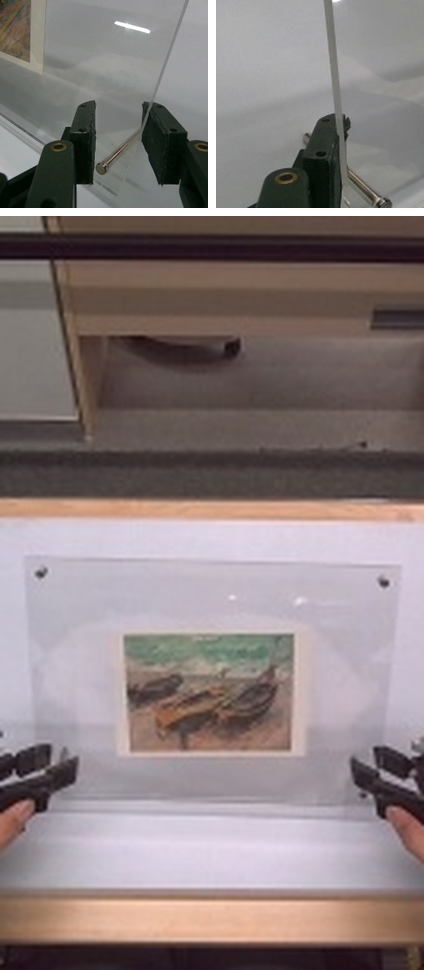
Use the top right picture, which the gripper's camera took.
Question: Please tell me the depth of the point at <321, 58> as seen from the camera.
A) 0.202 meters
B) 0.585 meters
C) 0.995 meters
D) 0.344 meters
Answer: A) 0.202 meters

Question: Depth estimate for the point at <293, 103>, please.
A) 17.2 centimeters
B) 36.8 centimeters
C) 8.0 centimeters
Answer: A) 17.2 centimeters

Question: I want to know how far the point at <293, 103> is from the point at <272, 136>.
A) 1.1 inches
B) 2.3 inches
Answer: A) 1.1 inches

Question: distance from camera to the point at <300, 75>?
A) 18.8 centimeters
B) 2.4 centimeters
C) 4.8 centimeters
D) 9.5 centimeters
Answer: A) 18.8 centimeters

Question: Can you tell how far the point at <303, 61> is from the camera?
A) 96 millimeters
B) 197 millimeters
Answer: B) 197 millimeters

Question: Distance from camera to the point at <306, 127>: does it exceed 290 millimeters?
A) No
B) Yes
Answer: A) No

